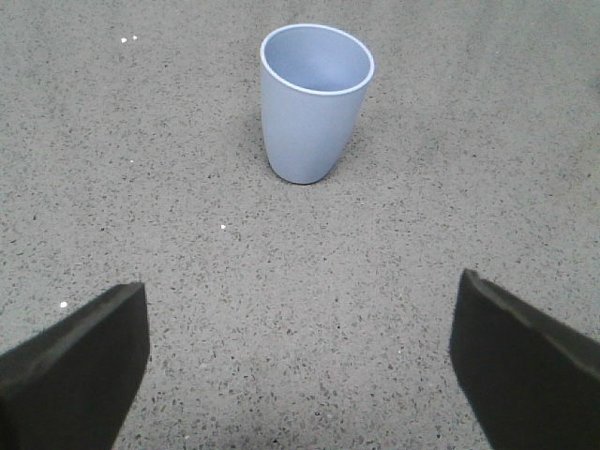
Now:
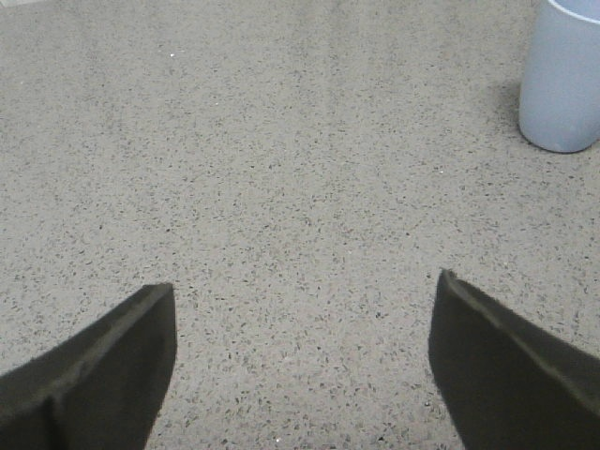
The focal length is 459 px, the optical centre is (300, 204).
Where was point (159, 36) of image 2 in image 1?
[112, 16]
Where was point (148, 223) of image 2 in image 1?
[83, 219]
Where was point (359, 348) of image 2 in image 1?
[268, 360]
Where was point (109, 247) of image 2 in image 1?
[41, 239]
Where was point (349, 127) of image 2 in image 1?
hidden
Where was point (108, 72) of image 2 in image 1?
[54, 48]
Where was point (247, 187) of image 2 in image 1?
[184, 195]
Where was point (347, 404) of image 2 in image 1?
[250, 410]
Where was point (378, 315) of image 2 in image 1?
[288, 331]
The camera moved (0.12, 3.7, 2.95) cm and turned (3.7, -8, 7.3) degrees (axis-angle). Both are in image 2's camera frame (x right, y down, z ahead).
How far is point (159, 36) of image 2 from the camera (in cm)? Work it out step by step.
In image 1: (112, 16)
Lens distortion: small
Without the rotation = (112, 16) rotated by (-3.7, 8, -7.3) degrees = (168, 77)
Shift in y = 77 - 36 = 41 px
Pixels from centre = 77 - 204 = -127 px
Depth = (focal length * move down - pixels from centre * move ahead) / shift = (459 * 3.7 - (-127) * 2.95) / 41 = (1698.3 - (-374.65)) / 41 = 2072.95 / 41 = 50.6 cm
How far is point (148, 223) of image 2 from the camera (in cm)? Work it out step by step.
In image 1: (83, 219)
Lens distortion: small
Without the rotation = (83, 219) rotated by (-3.7, 8, -7.3) degrees = (161, 269)
Shift in y = 269 - 223 = 46 px
Pixels from centre = 269 - 204 = 65 px
Depth = (focal length * move down - pixels from centre * move ahead) / shift = (459 * 3.7 - 65 * 2.95) / 46 = (1698.3 - 191.75) / 46 = 1506.55 / 46 = 32.8 cm
